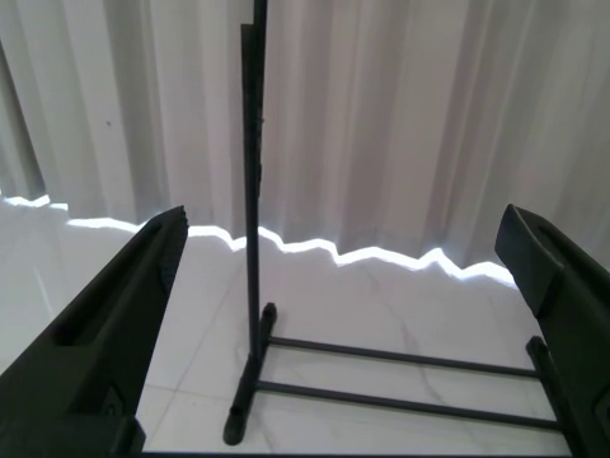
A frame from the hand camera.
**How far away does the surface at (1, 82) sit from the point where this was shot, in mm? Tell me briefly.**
Around 1320 mm.

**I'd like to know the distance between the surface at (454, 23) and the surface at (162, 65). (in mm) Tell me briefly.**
About 786 mm, straight-line.

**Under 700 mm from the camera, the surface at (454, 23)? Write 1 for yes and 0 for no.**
0

